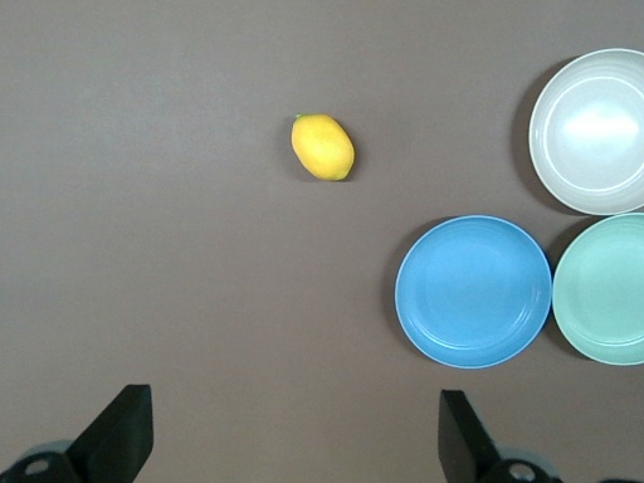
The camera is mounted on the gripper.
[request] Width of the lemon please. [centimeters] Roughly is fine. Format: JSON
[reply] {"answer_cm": 7}
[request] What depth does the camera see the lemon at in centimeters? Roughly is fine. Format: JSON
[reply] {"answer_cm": 55}
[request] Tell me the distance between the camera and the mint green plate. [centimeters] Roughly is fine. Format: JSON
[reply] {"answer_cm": 62}
